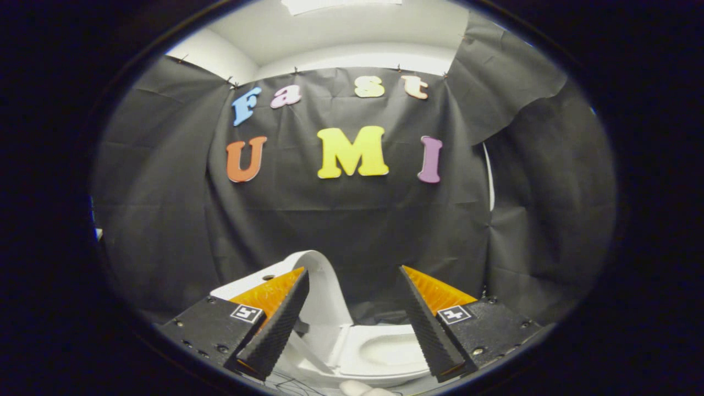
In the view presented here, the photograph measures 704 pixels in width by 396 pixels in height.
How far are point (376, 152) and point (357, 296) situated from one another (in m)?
1.015

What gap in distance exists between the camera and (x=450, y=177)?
0.942m

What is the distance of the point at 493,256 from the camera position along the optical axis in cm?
70.6

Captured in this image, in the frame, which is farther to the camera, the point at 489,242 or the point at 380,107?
the point at 380,107

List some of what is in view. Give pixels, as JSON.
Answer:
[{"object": "exposed seat", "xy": [385, 352]}, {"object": "toilet lid", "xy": [324, 291]}, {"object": "cistern", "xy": [247, 286]}]

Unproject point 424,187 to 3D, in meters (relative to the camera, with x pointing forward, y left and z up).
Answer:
(0.961, -0.388, 0.081)

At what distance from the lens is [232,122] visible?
0.920m

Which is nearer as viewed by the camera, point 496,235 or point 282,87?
point 496,235

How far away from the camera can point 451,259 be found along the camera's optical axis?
910 millimetres

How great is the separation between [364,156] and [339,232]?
19.69 inches

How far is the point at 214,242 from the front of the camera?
866 mm

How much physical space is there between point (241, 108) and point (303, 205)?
99.7cm

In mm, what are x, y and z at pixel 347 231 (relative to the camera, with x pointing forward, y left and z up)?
(971, 50, -201)

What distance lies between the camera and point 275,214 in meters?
0.954

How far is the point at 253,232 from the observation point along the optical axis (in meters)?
0.934

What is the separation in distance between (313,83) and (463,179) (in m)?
1.244

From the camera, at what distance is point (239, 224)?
90.5 centimetres

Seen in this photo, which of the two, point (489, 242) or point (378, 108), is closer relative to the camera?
point (489, 242)
